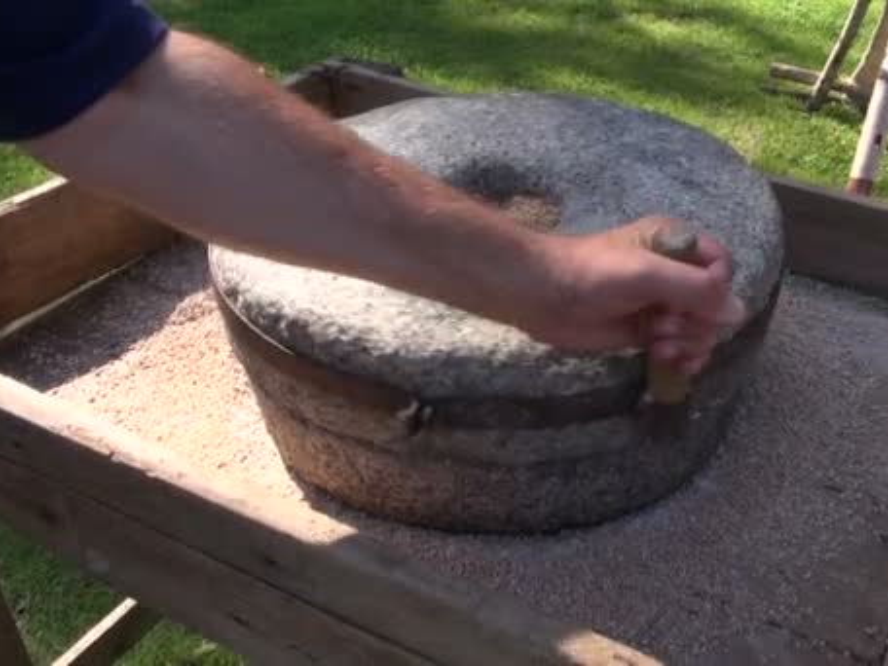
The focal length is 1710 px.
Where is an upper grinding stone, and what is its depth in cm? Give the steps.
Location: (503, 168)
Edge pixels: (254, 324), (740, 160)
Size in the image = sqrt((740 - 254)^2 + (324 - 160)^2) = 513 px
True size ≈ 39.8 cm
Depth = focal length * true size / size in the image = 1710 * 39.8 / 513 = 132.7 cm
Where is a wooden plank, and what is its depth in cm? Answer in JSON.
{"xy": [816, 224], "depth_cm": 155.1}
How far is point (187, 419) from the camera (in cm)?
138.2
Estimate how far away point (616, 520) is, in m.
1.295
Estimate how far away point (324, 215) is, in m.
1.025
